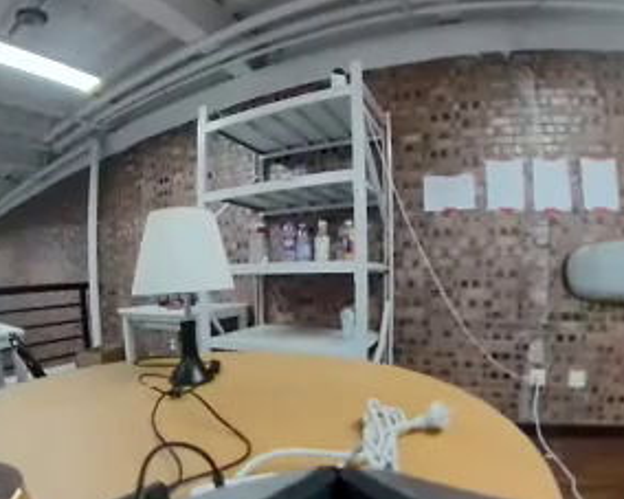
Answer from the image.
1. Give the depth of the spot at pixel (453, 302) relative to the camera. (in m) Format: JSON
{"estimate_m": 1.71}
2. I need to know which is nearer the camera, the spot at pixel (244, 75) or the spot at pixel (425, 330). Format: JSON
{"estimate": "spot at pixel (425, 330)"}
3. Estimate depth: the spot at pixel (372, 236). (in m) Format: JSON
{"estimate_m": 1.90}
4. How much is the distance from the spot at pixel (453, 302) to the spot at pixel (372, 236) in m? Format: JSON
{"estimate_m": 0.59}
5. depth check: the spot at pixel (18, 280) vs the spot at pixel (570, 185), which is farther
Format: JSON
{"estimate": "spot at pixel (18, 280)"}
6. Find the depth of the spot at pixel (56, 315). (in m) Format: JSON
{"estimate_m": 2.94}
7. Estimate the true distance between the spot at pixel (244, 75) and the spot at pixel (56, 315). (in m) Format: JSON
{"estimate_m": 3.00}
